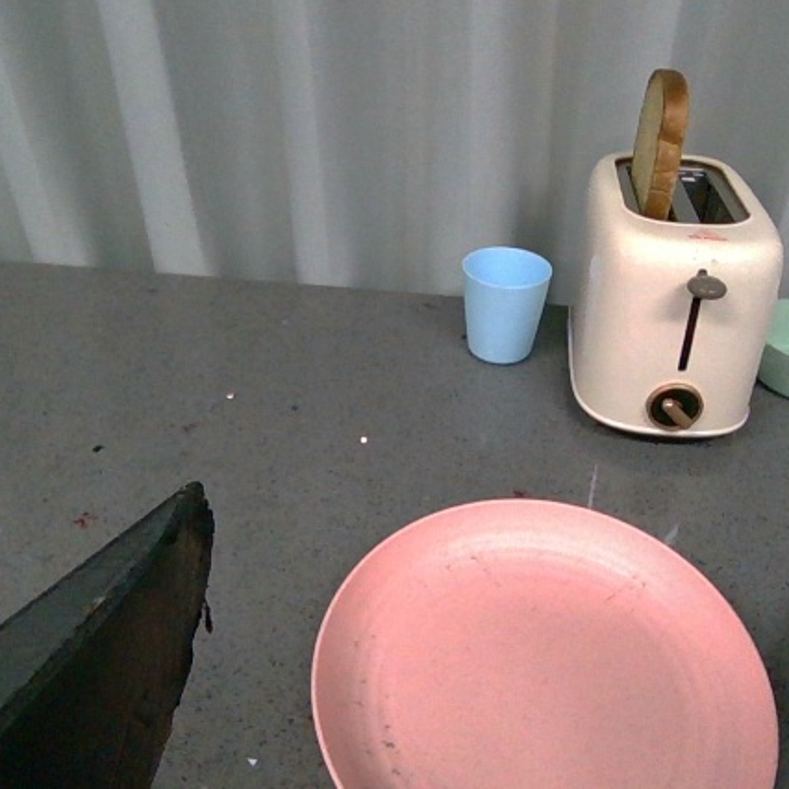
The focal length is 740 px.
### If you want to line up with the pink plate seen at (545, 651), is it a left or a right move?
right

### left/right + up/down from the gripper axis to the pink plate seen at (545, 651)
right: 0.046 metres; down: 0.280 metres

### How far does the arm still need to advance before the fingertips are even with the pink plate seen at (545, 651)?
about 0.197 metres

